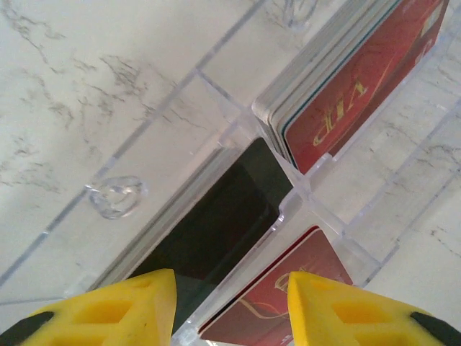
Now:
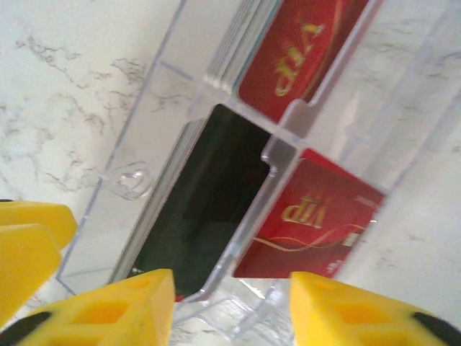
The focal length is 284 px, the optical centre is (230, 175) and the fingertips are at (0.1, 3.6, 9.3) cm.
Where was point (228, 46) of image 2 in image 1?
[289, 81]
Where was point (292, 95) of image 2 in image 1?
[322, 147]
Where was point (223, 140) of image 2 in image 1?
[249, 178]
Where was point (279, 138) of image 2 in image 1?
[298, 192]
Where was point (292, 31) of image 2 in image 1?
[348, 85]
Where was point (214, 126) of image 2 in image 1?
[247, 159]
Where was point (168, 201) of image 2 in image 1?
[172, 232]
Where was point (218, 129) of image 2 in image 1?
[249, 164]
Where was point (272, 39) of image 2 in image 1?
[332, 87]
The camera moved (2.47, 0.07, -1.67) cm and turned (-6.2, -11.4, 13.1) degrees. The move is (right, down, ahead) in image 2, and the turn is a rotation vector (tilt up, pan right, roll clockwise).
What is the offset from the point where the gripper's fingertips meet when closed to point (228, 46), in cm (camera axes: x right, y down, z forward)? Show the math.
Match in image 1: (289, 81)
Lens distortion: small
With the camera's turn undone = (289, 81) rotated by (6.2, 11.4, -13.1) degrees = (325, 20)
Parallax in x = 325 − 228 = 97 px
Pixels from centre = 325 − 230 = 95 px
Depth = (focal length × move right − pixels from centre × move ahead) / parallax = (284 × 2.47 − 95 × (-1.67)) / 97 = (701.48 − (-158.65)) / 97 = 860.13 / 97 = 8.9 cm
Right of the camera = (x − centre x) × depth / focal length = (228 − 230) × 8.9 / 284 = -0.1 cm
Down from the camera = (y − centre y) × depth / focal length = (46 − 175) × 8.9 / 284 = -4.0 cm
From the fingertips = (right, down, depth) − fingertips = (-0.1, -4.0, 8.9) − (0.1, 3.6, 9.3) = (-0.2, -7.6, -0.4) cm
Between the fingers? no
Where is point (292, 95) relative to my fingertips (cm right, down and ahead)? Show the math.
Match in image 1: (322, 147)
Lens distortion: small
With the camera's turn undone = (322, 147) rotated by (6.2, 11.4, -13.1) degrees = (378, 82)
Parallax in x = 378 − 292 = 86 px
Pixels from centre = 378 − 230 = 148 px
Depth = (focal length × move right − pixels from centre × move ahead) / parallax = (284 × 2.47 − 148 × (-1.67)) / 86 = (701.48 − (-247.16)) / 86 = 948.64 / 86 = 11.0 cm
Right of the camera = (x − centre x) × depth / focal length = (292 − 230) × 11.0 / 284 = 2.4 cm
Down from the camera = (y − centre y) × depth / focal length = (95 − 175) × 11.0 / 284 = -3.1 cm
From the fingertips = (right, down, depth) − fingertips = (2.4, -3.1, 11.0) − (0.1, 3.6, 9.3) = (2.3, -6.7, 1.7) cm
Between the fingers? no
